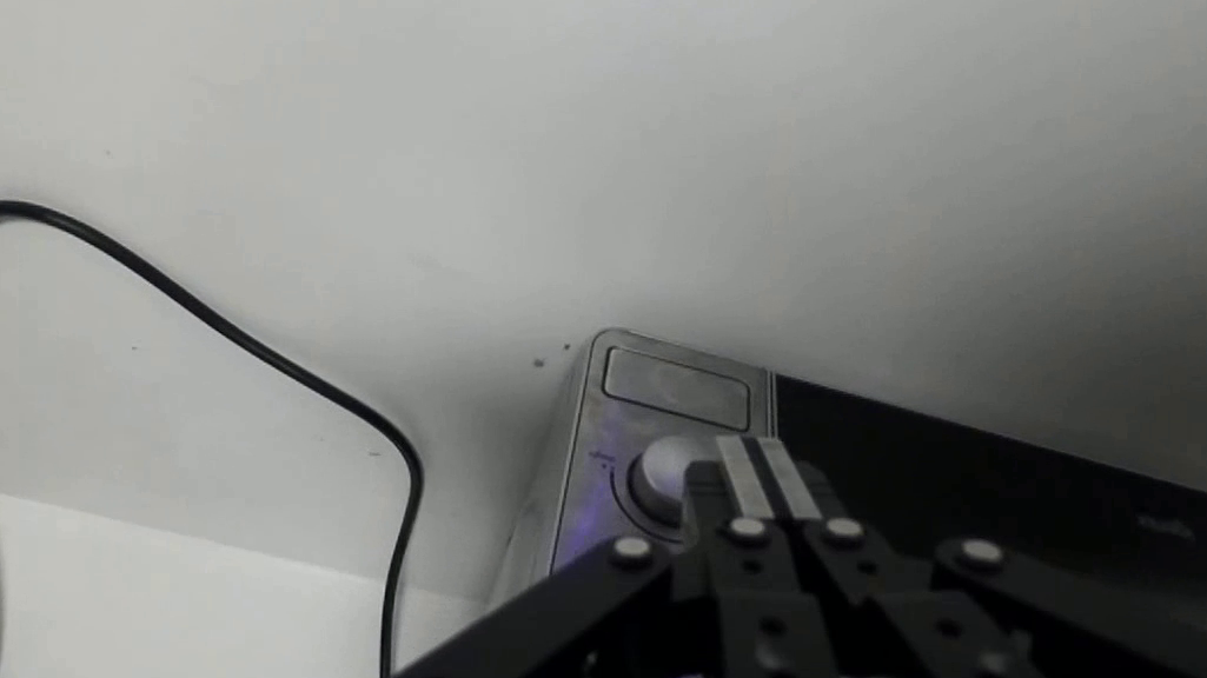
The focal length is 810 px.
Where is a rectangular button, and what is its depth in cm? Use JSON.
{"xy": [678, 390], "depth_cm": 31.6}
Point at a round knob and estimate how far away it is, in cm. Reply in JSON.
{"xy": [663, 472], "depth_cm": 27.5}
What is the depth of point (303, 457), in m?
0.455
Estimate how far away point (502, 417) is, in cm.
40.5
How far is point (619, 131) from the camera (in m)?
0.279
